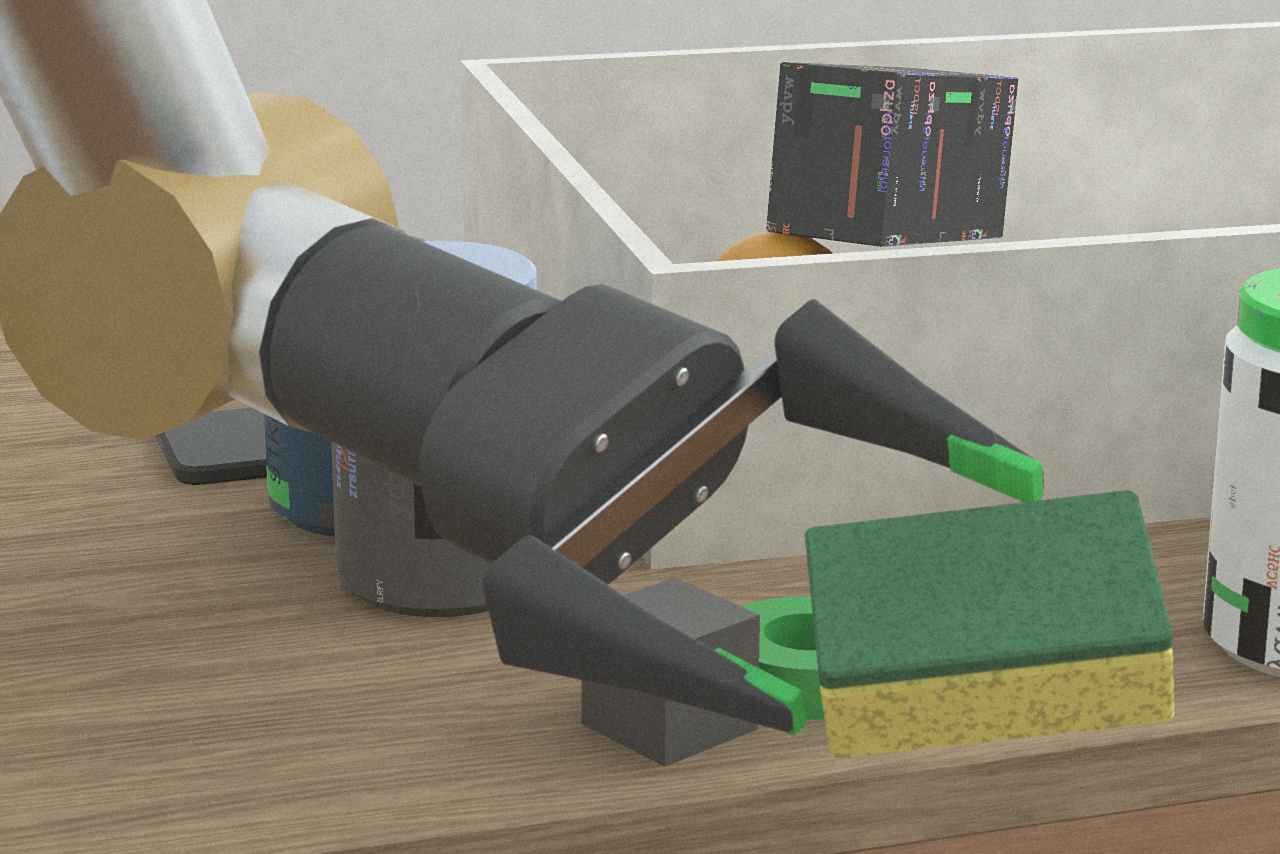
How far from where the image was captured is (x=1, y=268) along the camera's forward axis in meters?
0.838

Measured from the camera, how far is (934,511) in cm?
105.8

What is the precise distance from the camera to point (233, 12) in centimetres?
386.4

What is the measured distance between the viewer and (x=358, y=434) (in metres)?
0.783

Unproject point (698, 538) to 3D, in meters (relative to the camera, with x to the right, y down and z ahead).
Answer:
(0.023, 0.044, 1.037)

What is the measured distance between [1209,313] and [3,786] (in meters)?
0.504

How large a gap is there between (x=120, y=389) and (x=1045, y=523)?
0.307 metres

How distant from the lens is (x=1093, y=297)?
104.4 centimetres

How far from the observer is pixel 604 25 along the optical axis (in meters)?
4.001

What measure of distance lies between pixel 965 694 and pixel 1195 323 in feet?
1.441

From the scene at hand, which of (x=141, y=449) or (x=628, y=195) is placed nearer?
(x=141, y=449)

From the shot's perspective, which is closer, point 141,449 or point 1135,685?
point 1135,685

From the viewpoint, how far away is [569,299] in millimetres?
767

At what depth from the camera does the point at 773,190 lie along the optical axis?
1.204m

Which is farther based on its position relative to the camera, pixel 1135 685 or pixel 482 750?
pixel 482 750

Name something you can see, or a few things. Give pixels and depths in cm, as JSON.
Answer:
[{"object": "box", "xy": [890, 154], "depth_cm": 117.0}]

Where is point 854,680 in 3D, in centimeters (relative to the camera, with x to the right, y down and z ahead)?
(5.3, 6.2, 65.4)

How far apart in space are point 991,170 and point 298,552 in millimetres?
403
